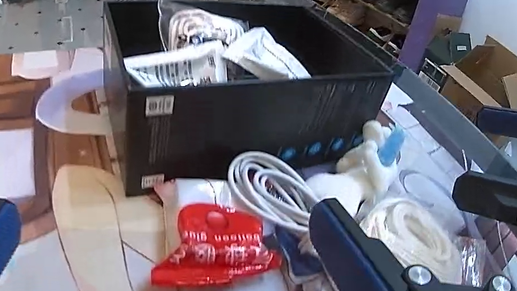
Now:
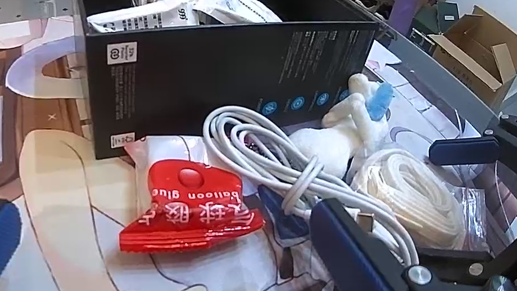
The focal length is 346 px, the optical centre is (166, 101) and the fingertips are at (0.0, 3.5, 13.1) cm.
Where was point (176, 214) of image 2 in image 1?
[204, 254]
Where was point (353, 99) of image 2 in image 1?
[367, 147]
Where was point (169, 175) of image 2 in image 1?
[197, 218]
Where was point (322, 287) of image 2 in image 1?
out of view
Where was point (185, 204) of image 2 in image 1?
[212, 245]
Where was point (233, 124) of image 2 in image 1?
[256, 169]
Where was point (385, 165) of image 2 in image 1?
[390, 213]
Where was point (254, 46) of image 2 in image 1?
[279, 100]
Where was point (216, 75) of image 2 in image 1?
[241, 124]
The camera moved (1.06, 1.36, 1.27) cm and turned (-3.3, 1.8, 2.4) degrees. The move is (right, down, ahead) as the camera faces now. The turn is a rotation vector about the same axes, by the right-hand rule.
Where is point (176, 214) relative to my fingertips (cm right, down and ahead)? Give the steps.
Same point in image 1: (204, 254)
Lens distortion: too large to triangulate
Estimated depth ≈ 13.1 cm
Right of the camera = (x - centre x) · depth / focal length = (176 - 166) · 13.1 / 346 = 0.4 cm
Down from the camera = (y - centre y) · depth / focal length = (214 - 101) · 13.1 / 346 = 4.3 cm
Offset = (right, down, depth) - fingertips = (0.4, 4.3, 13.1) - (0.0, 3.5, 13.1) = (0.4, 0.8, 0.0) cm
Between the fingers? yes
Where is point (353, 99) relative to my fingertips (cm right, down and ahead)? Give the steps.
Same point in image 1: (367, 147)
Lens distortion: too large to triangulate
Estimated depth ≈ 18.6 cm
Right of the camera ≈ 11.2 cm
Down from the camera ≈ -0.1 cm
Offset = (right, down, depth) - fingertips = (11.2, -0.1, 18.6) - (0.0, 3.5, 13.1) = (11.2, -3.6, 5.5) cm
Between the fingers? no
